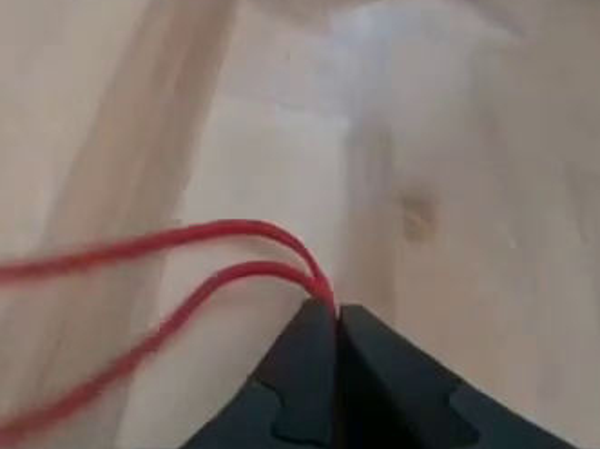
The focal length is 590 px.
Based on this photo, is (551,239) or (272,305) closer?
(272,305)

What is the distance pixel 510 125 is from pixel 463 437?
0.369 feet

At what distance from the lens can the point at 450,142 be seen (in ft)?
0.48

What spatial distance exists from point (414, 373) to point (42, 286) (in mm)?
65

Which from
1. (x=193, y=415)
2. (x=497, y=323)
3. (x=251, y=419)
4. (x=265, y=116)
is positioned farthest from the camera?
(x=265, y=116)

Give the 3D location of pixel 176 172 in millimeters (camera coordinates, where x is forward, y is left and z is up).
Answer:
(124, 26, 11)

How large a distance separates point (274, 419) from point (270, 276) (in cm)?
4.9

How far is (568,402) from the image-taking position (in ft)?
0.35

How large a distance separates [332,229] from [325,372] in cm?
4.8

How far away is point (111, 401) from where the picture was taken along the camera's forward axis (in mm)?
91

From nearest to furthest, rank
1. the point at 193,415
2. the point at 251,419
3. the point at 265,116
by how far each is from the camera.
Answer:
the point at 251,419, the point at 193,415, the point at 265,116

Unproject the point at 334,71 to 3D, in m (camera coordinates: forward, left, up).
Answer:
(0.156, -0.009, 0.040)

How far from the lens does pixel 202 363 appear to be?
98 millimetres

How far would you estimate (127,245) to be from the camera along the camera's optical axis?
11.0cm

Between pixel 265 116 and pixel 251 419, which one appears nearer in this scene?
pixel 251 419

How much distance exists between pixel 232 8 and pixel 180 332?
10.3cm

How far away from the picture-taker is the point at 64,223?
0.11 m

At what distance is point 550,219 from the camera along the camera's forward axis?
13.7 cm

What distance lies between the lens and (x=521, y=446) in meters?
0.06

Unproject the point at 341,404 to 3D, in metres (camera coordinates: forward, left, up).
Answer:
(0.093, -0.006, -0.028)

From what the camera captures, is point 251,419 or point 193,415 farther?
point 193,415

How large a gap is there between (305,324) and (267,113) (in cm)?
6.3

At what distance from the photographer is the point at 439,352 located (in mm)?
109
